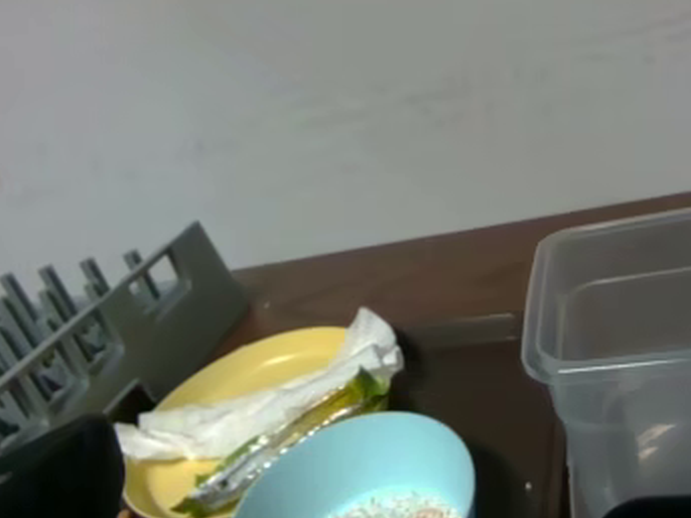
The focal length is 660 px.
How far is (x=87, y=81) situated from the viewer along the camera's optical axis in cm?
71.0

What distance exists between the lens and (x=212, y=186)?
0.720 meters

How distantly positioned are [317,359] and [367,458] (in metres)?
0.156

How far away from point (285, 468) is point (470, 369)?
0.148m

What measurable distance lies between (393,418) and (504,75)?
34.9 centimetres

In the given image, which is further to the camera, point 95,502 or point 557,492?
point 557,492

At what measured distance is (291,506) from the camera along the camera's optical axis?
0.351 m

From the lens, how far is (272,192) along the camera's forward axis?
69.9 cm

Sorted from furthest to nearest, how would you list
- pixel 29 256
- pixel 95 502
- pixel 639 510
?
pixel 29 256, pixel 639 510, pixel 95 502

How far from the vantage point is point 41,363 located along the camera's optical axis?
468 millimetres

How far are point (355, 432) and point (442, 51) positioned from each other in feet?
1.190

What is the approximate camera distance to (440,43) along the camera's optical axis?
0.572m

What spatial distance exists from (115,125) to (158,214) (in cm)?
10.4

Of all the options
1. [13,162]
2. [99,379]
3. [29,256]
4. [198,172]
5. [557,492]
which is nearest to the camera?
[557,492]

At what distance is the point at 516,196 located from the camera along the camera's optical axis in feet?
2.016

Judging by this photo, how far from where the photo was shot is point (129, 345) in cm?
52.7

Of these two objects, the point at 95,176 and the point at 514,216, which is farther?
the point at 95,176

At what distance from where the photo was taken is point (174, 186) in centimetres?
73.6

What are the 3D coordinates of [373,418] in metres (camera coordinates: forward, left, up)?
(0.354, -0.016, -0.085)

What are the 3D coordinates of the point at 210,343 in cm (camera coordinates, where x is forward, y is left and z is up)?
(60.5, 11.7, -7.5)

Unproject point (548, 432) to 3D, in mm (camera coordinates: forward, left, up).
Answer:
(361, -115, -98)

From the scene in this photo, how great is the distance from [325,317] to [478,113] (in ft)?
0.759
